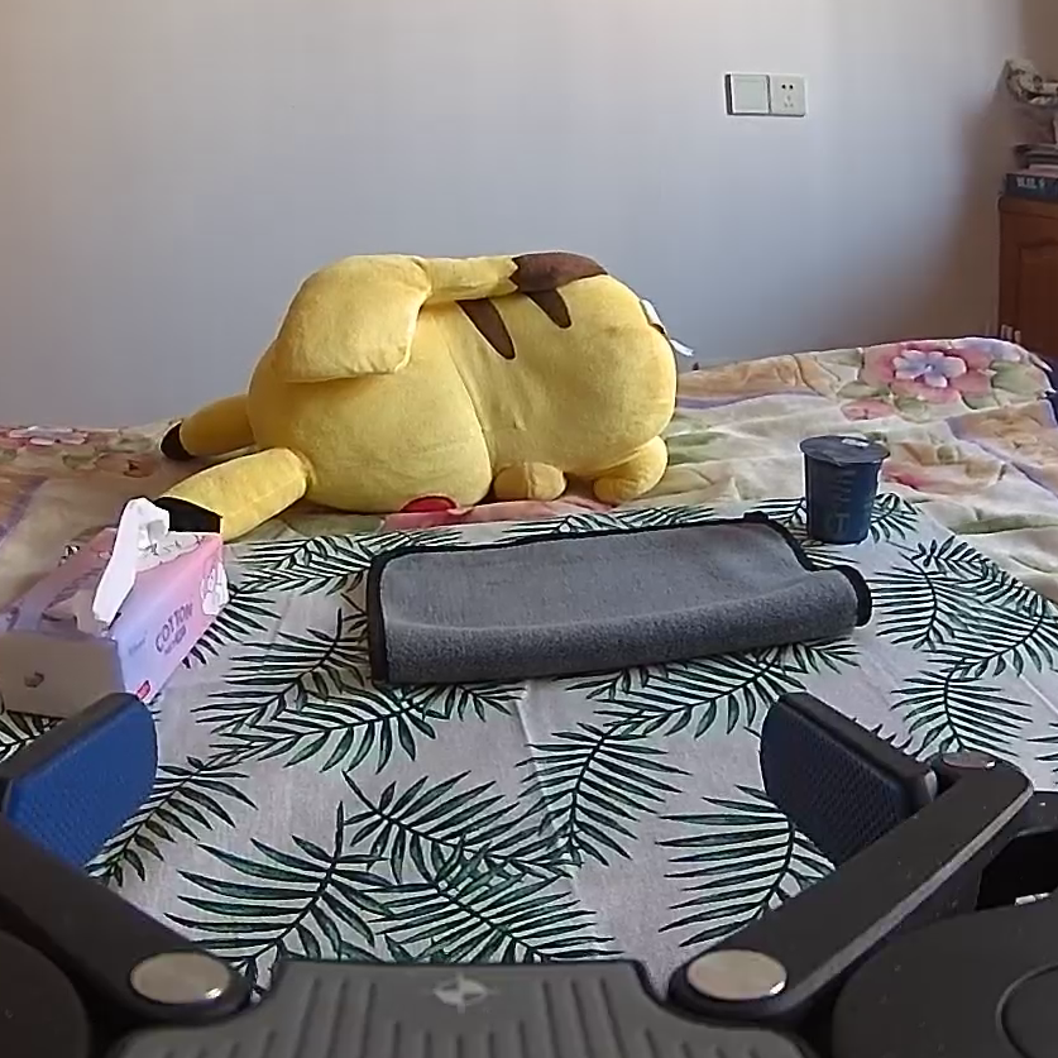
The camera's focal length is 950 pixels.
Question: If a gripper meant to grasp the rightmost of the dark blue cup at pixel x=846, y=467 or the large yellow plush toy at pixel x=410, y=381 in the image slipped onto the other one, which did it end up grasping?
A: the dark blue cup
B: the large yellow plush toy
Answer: B

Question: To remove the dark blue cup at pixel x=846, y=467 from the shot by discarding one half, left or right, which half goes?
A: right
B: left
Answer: A

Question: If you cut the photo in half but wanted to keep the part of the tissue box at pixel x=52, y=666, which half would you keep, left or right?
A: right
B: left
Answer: B

